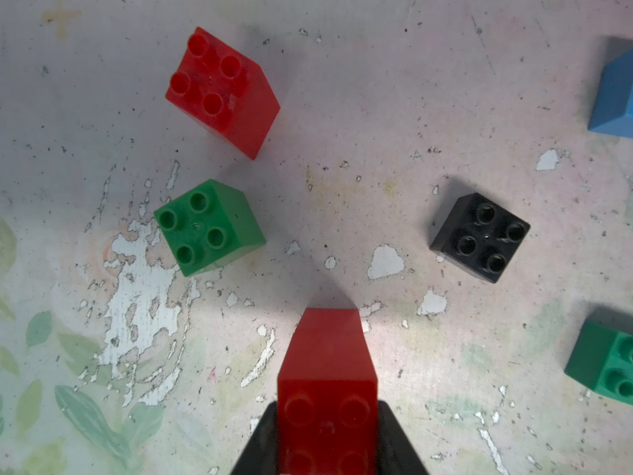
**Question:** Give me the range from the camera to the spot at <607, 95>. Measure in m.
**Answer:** roughly 0.130 m

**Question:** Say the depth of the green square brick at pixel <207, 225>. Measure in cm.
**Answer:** roughly 12.1 cm

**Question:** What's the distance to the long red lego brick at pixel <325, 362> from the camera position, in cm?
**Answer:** roughly 9.2 cm

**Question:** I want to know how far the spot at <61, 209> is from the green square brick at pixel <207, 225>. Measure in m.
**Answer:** roughly 0.119 m

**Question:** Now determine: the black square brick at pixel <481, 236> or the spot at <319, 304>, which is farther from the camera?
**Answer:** the spot at <319, 304>

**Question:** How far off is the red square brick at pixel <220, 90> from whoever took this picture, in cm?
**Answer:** roughly 11.9 cm

